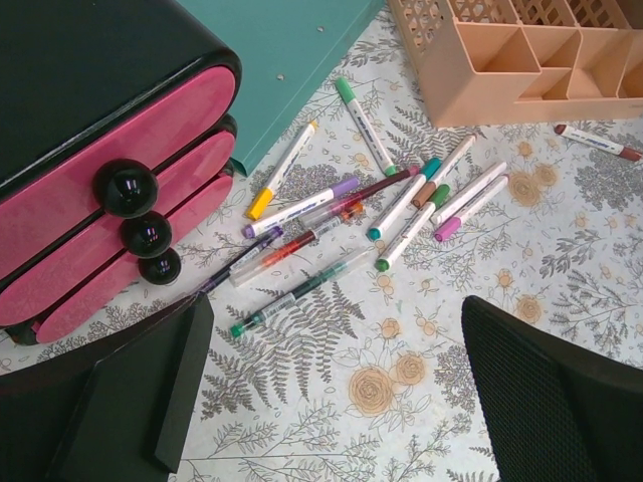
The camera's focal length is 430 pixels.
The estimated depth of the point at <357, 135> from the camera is 45.7 centimeters.
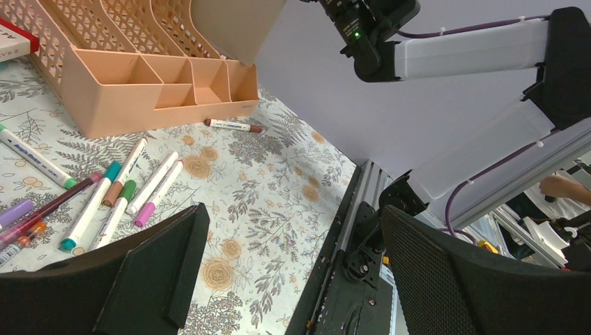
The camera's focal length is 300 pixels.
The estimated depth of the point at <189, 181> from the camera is 43.3 centimeters.
